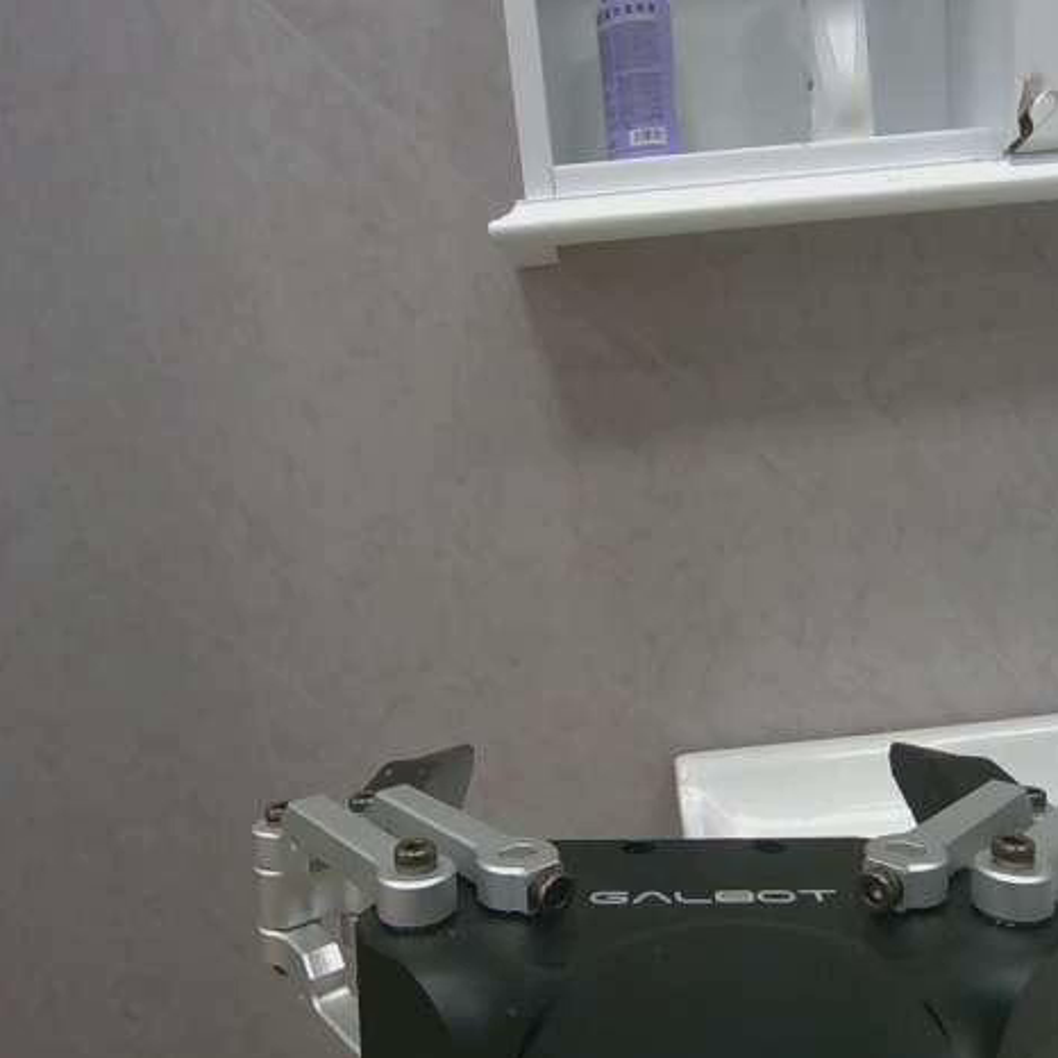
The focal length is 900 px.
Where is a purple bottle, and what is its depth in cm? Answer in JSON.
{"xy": [636, 71], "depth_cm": 51.3}
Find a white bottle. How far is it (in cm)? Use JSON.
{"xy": [838, 55], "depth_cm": 51.1}
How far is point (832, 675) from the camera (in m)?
0.679
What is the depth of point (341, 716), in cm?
67.6
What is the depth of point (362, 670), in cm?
66.9
